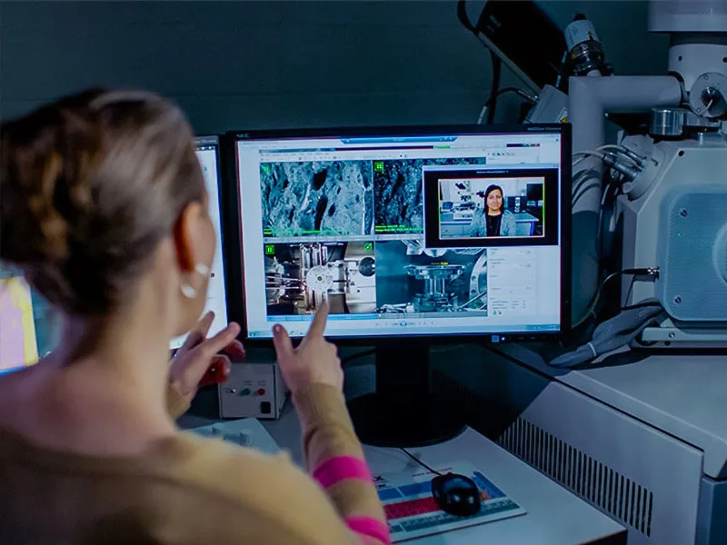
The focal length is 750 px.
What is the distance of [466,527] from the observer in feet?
2.97

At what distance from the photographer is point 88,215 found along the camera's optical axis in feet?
1.69

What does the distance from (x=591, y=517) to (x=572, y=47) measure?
0.79m

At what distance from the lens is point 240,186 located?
3.68ft

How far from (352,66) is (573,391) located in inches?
30.3

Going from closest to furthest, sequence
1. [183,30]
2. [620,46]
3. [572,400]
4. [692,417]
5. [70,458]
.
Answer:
[70,458] < [692,417] < [572,400] < [183,30] < [620,46]

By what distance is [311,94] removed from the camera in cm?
147

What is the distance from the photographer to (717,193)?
1111mm

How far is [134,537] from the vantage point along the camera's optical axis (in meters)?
0.53

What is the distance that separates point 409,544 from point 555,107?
794 millimetres

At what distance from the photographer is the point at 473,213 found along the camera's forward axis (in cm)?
112

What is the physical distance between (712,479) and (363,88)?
3.16 feet

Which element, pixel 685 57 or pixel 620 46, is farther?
pixel 620 46

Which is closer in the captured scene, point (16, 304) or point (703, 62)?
point (16, 304)

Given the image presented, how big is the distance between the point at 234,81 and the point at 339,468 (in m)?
0.94

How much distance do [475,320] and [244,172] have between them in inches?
16.5

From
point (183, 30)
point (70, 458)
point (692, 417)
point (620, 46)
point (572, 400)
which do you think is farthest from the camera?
point (620, 46)

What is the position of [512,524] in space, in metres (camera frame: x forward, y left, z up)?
(0.92, -0.18, -0.31)

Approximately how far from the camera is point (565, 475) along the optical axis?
111 centimetres

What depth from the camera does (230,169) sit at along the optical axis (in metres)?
1.12

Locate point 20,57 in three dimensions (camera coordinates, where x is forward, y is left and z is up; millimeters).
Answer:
(1346, 619, 388)

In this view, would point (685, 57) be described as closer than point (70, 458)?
No

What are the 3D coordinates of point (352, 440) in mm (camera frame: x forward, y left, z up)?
(731, 11, -165)
